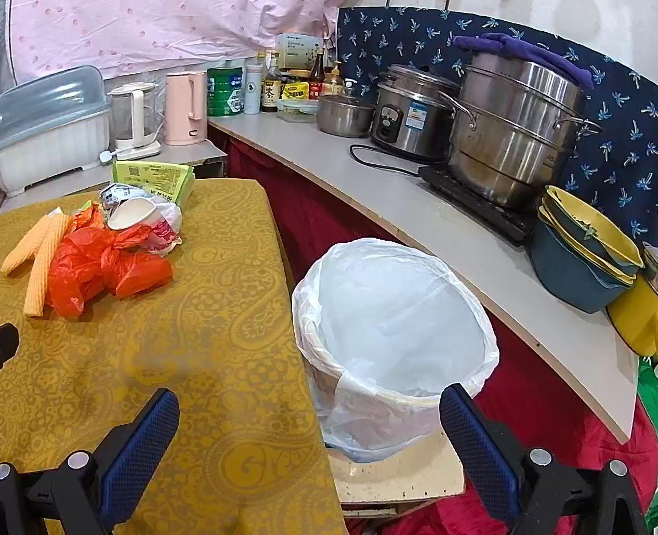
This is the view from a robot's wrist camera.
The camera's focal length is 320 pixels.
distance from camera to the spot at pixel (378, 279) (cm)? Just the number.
48.7
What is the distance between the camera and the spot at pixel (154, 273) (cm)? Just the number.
33.8
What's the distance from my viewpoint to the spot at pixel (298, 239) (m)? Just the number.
0.913
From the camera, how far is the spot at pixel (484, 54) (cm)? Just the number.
48.1
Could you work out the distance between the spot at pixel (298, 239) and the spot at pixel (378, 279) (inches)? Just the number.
18.4
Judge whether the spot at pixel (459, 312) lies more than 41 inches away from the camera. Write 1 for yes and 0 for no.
0
